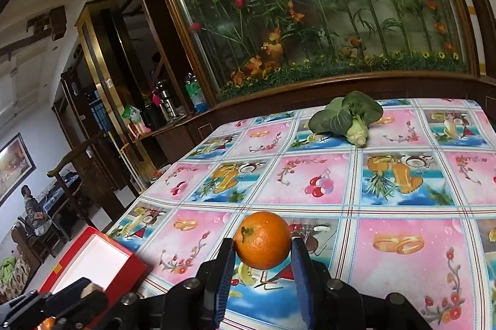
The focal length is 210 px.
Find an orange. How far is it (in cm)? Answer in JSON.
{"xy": [262, 235], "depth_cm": 11.2}
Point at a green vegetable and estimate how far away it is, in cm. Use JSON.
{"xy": [348, 116], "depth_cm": 32.1}
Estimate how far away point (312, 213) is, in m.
0.24
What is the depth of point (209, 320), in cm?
6.3
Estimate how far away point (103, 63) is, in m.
1.37
